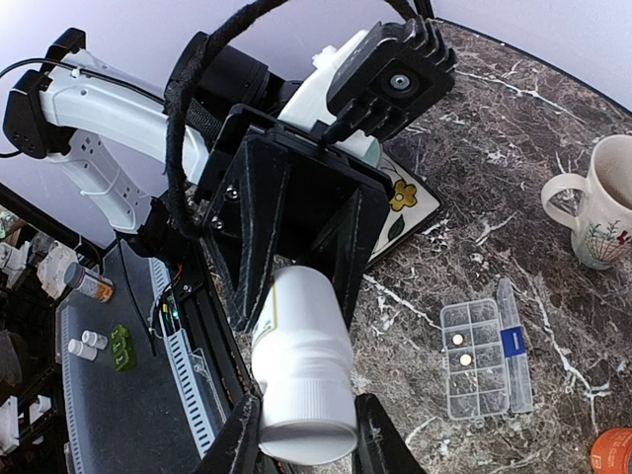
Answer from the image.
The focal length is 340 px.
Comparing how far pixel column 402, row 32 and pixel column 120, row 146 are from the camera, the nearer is pixel column 402, row 32.
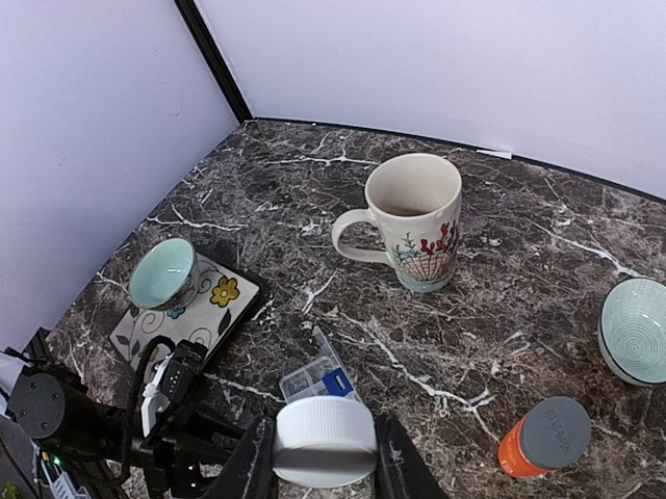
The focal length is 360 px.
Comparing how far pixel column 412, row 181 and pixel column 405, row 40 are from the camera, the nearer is pixel column 412, row 181.
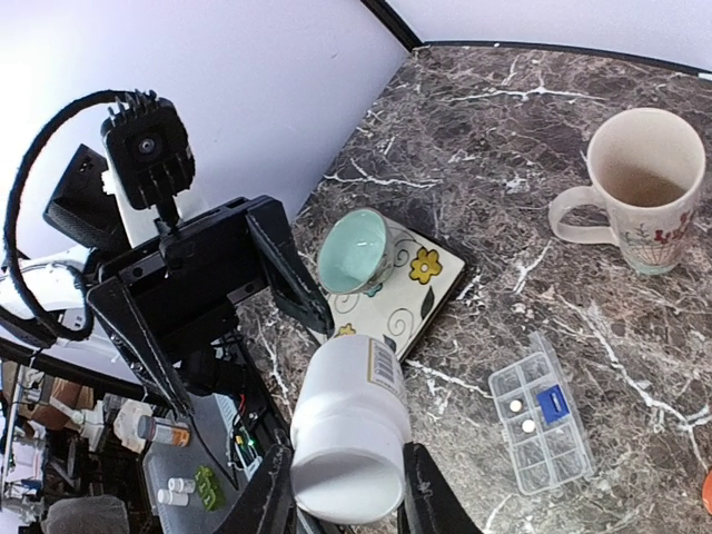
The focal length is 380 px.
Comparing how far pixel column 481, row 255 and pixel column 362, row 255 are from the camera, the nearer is pixel column 481, row 255.
